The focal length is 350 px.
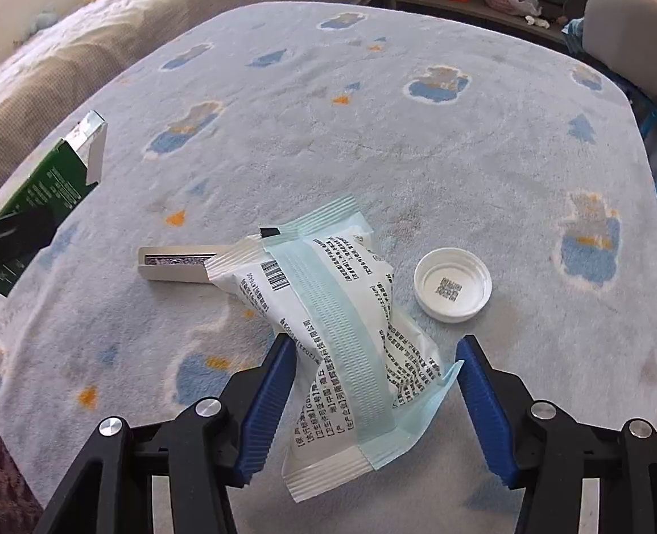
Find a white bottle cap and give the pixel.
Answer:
(453,294)

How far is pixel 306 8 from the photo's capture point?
46.3 cm

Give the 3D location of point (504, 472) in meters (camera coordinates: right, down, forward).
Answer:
(0.037, 0.046, 0.060)

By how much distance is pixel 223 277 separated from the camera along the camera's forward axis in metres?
0.137

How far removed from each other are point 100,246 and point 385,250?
0.205 m

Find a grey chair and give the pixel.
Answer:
(655, 43)

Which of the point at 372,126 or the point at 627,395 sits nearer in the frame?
the point at 627,395

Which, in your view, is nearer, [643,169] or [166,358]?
[166,358]

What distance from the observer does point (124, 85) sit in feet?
1.241

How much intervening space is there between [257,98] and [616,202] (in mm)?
325

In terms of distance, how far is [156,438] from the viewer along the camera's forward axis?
0.239ft

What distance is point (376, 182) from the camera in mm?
224

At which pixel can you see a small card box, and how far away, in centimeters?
(177, 265), 18.7 centimeters

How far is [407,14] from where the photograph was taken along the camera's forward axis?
16.58 inches

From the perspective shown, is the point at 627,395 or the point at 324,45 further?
the point at 324,45

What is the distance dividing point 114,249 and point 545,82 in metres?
0.443

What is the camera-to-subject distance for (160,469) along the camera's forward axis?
67 mm

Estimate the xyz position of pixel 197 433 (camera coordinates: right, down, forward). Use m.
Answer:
(-0.031, 0.037, 0.069)

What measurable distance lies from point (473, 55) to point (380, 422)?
0.404 m

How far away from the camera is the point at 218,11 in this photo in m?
0.626
